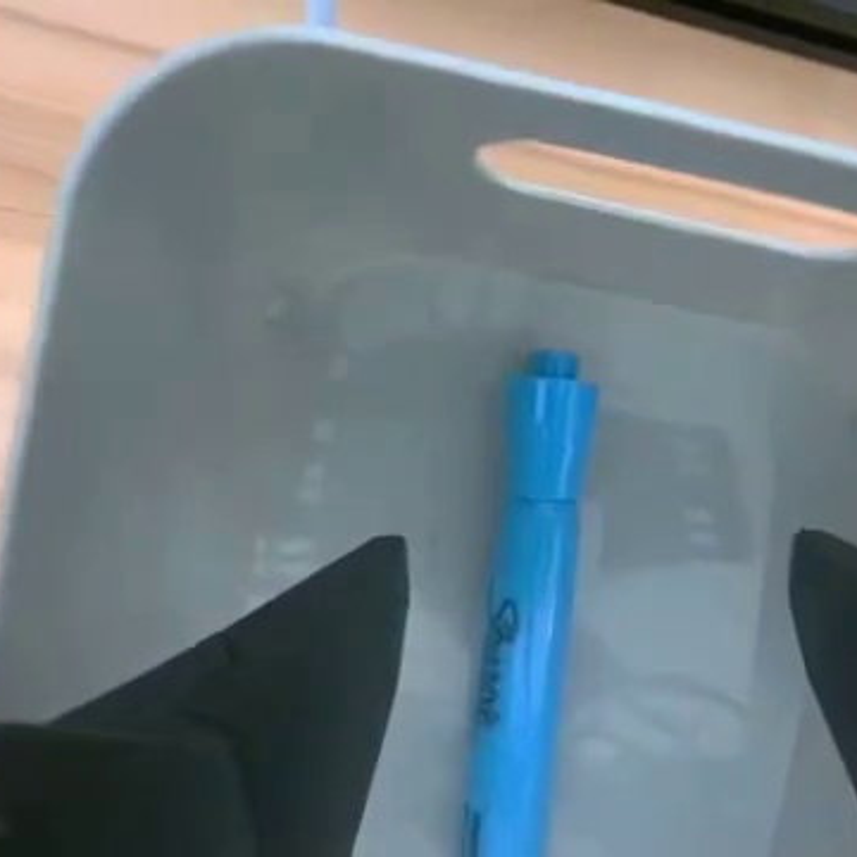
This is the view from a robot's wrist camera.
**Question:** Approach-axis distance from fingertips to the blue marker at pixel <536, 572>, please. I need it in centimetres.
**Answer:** Approximately 3.2 cm.

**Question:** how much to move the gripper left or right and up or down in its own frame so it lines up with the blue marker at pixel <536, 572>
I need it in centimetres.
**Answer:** Left 1.0 cm, down 2.0 cm.

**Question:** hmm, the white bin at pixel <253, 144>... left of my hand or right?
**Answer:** Left.

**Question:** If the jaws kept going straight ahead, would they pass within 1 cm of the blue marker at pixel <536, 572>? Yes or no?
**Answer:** No.

